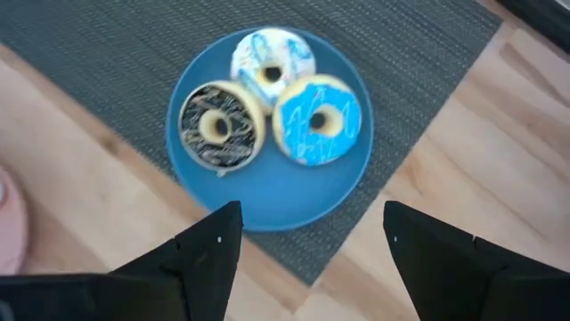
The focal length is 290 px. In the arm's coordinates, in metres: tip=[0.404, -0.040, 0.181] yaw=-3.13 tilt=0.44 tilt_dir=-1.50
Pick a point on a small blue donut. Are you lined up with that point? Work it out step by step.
Small blue donut: pixel (312, 146)
Where the gripper would land: (301, 194)
Gap right in the image ≈ 0.010 m
Gap up in the image ≈ 0.045 m
Image right, in the arm's axes = (cos(yaw), sin(yaw)) = (cos(-3.13), sin(-3.13)) = (-1.000, -0.012)
Image up, in the arm's axes = (-sin(yaw), cos(yaw)) = (0.012, -1.000)
Move = gap right × image right + gap up × image up = 0.010 × (-1.000, -0.012) + 0.045 × (0.012, -1.000) = (-0.009, -0.045) m
Target = tip + move = (0.404, -0.040) + (-0.009, -0.045) = (0.395, -0.085) m
Distance to move = √((-0.009)² + (-0.045)²) = 0.046 m
Lined up (within 0.02 m)? 0.046 ≥ 0.02, so no
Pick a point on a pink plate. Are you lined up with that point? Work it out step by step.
Pink plate: pixel (12, 206)
Where the gripper would land: (301, 194)
Gap right in the image ≈ -0.300 m
Gap up in the image ≈ -0.013 m
Image right, in the arm's axes = (cos(yaw), sin(yaw)) = (cos(-3.13), sin(-3.13)) = (-1.000, -0.012)
Image up, in the arm's axes = (-sin(yaw), cos(yaw)) = (0.012, -1.000)
Move = gap right × image right + gap up × image up = -0.300 × (-1.000, -0.012) + (-0.013) × (0.012, -1.000) = (0.300, 0.017) m
Target = tip + move = (0.404, -0.040) + (0.300, 0.017) = (0.704, -0.023) m
Distance to move = √(0.300² + 0.017²) = 0.300 m
Lined up (within 0.02 m)? 0.300 ≥ 0.02, so no
